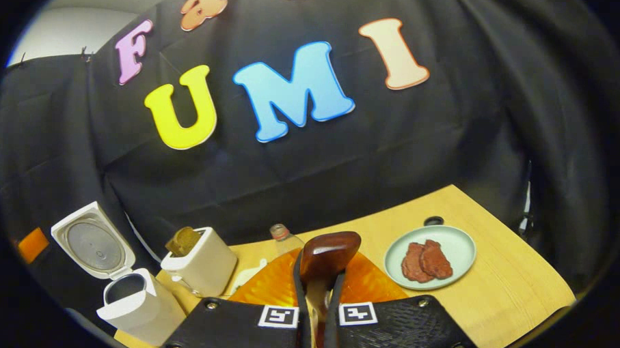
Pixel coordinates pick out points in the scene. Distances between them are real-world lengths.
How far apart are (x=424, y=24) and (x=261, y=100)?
2.236ft

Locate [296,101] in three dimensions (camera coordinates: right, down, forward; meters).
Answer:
(-0.046, -0.268, 0.687)

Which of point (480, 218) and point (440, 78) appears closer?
point (480, 218)

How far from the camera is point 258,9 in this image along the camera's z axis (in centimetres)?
58.4

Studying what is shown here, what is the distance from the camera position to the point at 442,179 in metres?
0.699

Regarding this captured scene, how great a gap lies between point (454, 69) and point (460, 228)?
1.969ft

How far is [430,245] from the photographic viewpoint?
41.2cm

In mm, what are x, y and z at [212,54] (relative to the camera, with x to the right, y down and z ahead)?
(-364, -483, 643)

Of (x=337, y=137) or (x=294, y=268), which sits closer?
(x=294, y=268)

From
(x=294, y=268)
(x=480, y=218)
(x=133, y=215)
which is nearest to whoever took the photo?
(x=294, y=268)

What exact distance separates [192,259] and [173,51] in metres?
0.853

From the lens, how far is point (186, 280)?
446mm

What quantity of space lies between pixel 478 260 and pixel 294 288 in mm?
448

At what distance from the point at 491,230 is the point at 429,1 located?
0.901 m

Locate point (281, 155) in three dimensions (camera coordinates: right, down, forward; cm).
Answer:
(-9.7, -7.1, 74.2)

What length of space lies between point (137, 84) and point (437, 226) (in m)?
1.223

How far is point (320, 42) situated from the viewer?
0.618m

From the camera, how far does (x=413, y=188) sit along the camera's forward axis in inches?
28.62

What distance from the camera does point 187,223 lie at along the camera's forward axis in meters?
0.838

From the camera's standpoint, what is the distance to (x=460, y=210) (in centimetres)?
49.4

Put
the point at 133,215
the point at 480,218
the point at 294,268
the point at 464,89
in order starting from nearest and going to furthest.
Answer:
the point at 294,268 < the point at 480,218 < the point at 464,89 < the point at 133,215

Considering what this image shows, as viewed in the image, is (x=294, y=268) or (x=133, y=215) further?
(x=133, y=215)

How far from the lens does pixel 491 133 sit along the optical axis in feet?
1.991
